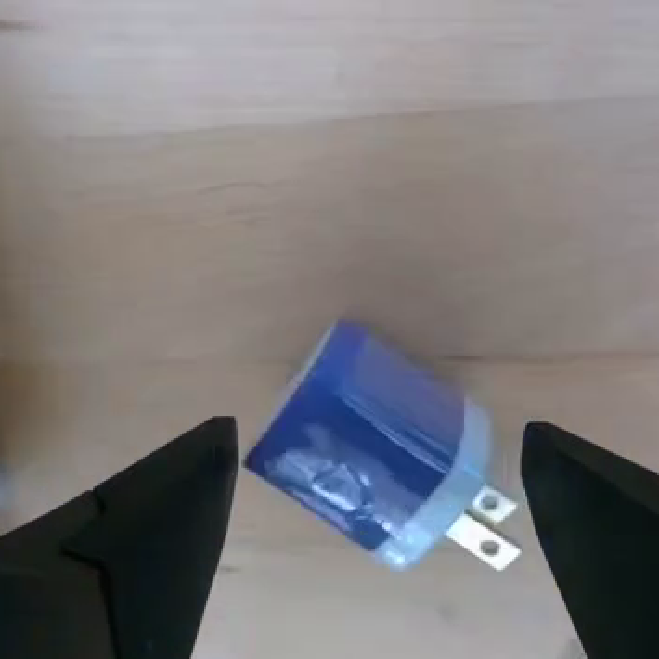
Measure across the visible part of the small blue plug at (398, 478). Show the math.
Actual span: about 3.3 cm
Endpoints: (355, 542), (457, 391)
Span in pixels = sqrt((457 - 355)^2 + (542 - 391)^2) = 182 px
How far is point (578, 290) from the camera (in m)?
0.116
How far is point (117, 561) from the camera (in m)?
0.061
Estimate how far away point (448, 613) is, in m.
0.146
